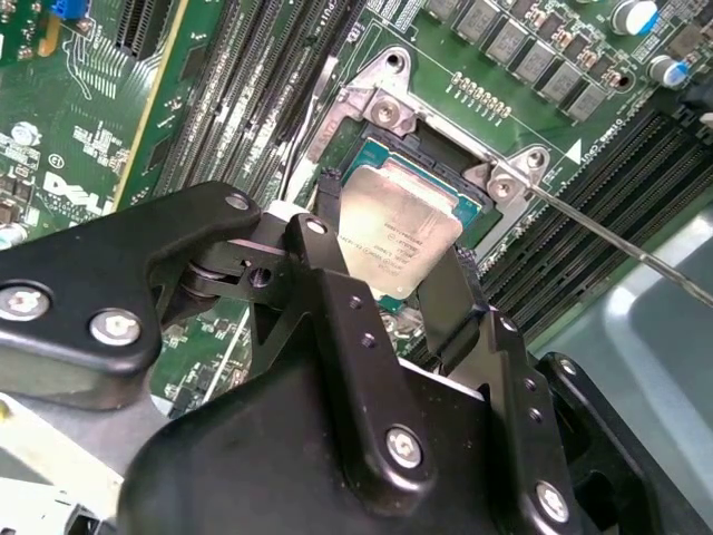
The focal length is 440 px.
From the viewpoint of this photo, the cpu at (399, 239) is 6 inches away.
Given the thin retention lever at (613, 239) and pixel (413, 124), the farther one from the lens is pixel (413, 124).
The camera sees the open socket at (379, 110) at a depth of 5 inches.
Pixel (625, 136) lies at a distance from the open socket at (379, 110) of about 3 inches.
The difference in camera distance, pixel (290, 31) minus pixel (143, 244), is 2 inches.
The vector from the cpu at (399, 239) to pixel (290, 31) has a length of 3 inches.
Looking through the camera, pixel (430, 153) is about 6 inches away.
